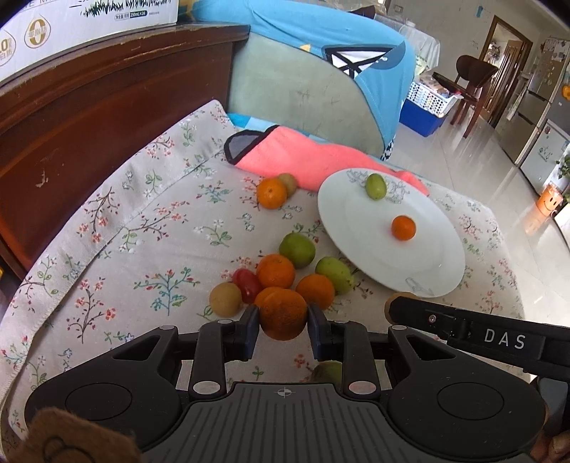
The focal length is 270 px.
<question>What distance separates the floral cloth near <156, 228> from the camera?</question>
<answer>Around 24.9 cm</answer>
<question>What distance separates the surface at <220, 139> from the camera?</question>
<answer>Around 38.1 cm</answer>
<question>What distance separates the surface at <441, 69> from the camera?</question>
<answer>Around 250.1 cm</answer>
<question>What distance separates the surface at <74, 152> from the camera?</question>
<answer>Around 18.7 cm</answer>
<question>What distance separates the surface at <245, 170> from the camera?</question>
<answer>Around 32.0 cm</answer>
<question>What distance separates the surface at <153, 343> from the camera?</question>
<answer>Around 8.3 cm</answer>
